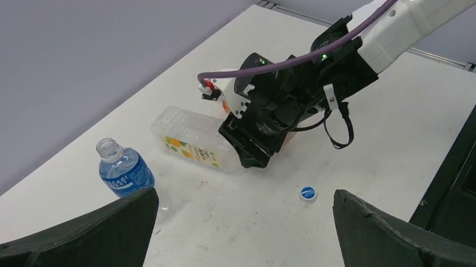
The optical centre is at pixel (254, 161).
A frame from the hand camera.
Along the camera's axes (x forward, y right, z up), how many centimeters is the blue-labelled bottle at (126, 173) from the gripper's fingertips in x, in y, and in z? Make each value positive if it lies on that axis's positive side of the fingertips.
(28.2, -18.2, -0.2)
